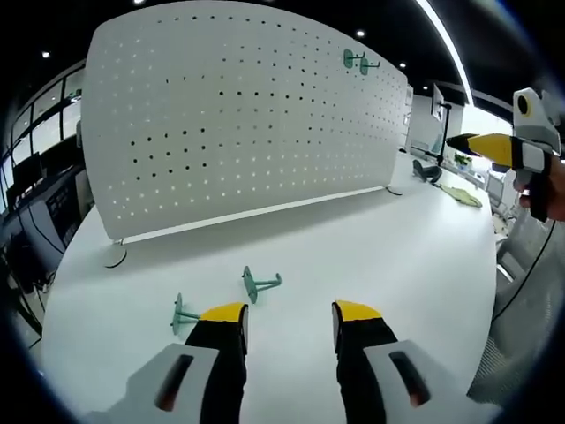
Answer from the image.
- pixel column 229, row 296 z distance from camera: 18.1 centimeters
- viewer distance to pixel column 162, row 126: 18.6 centimeters
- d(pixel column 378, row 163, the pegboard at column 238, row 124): 38.0 centimeters
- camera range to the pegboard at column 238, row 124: 24.0 centimeters
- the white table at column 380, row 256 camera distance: 25.2 centimeters
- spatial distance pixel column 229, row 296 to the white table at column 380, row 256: 21.6 centimeters
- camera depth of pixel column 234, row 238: 27.0 centimeters
